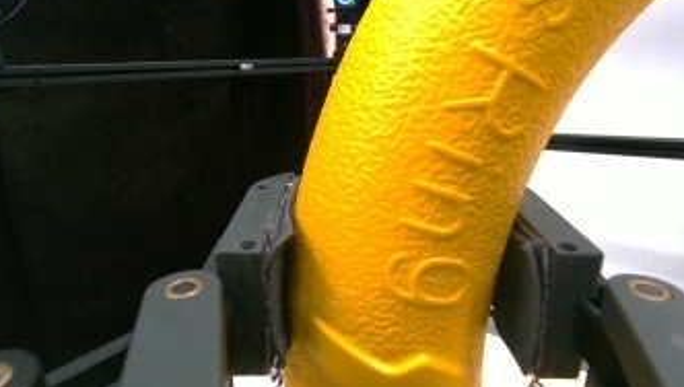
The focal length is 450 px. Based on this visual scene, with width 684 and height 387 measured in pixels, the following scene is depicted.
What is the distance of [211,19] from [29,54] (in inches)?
15.78

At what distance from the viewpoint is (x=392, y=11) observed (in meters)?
0.067

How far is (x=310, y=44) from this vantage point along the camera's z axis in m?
1.325

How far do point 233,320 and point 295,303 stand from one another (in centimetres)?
1.2

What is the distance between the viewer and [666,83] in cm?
133.6

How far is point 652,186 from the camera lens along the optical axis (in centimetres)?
142.3

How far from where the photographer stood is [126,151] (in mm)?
1035

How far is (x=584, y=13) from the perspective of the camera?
2.40 inches

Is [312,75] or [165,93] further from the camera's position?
[312,75]

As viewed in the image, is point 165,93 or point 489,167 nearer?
point 489,167

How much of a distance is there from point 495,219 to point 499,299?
22 mm

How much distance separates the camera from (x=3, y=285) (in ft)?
3.047

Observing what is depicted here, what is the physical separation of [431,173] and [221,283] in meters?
0.037

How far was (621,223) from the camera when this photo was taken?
1511mm

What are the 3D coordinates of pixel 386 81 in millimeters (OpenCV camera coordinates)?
(7, -17, 67)

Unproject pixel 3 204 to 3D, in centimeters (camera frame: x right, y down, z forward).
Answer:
(-68.4, 2.3, 91.1)

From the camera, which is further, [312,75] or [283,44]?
[312,75]
